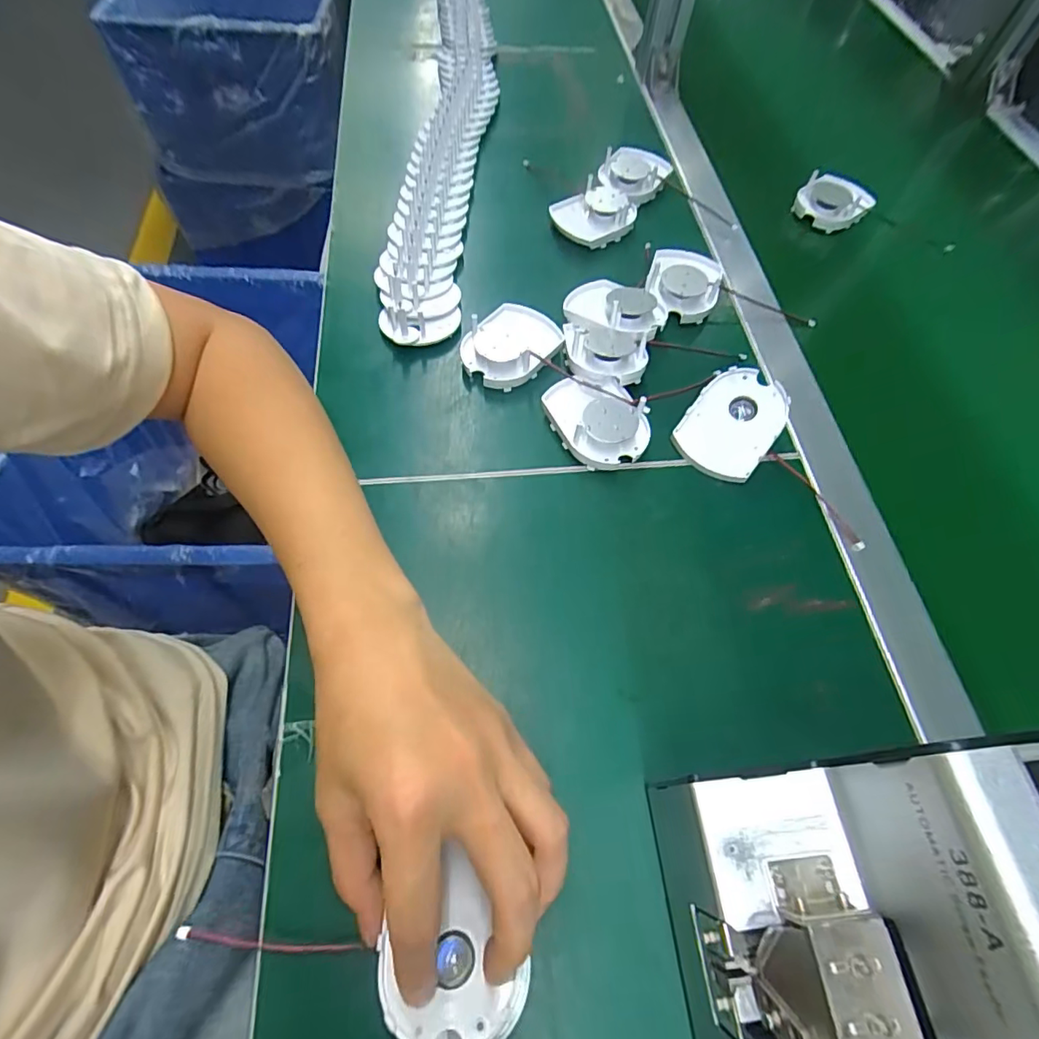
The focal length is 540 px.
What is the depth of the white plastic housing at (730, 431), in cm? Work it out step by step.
Opposite edges: (763, 374), (695, 468)
Real size: about 8.1 cm
Size in pixels = sqrt((763 - 695)^2 + (468 - 374)^2) = 116 px
Distance from the camera = focal length * real size / size in pixels = 540 * 8.1 / 116 = 37.7 cm
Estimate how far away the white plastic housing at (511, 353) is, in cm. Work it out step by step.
Opposite edges: (469, 376), (536, 310)
Real size: about 7.1 cm
Size in pixels = sqrt((536 - 469)^2 + (376 - 310)^2) = 94 px
Distance from the camera = focal length * real size / size in pixels = 540 * 7.1 / 94 = 40.8 cm
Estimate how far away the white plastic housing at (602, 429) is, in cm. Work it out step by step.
Opposite edges: (549, 422), (649, 422)
Real size: about 7.2 cm
Size in pixels = 649 - 549 = 100 px
Distance from the camera = focal length * real size / size in pixels = 540 * 7.2 / 100 = 38.9 cm
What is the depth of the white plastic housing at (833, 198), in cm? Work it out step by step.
Opposite edges: (803, 185), (858, 222)
Real size: about 6.4 cm
Size in pixels = sqrt((858 - 803)^2 + (222 - 185)^2) = 66 px
Distance from the camera = focal length * real size / size in pixels = 540 * 6.4 / 66 = 52.4 cm
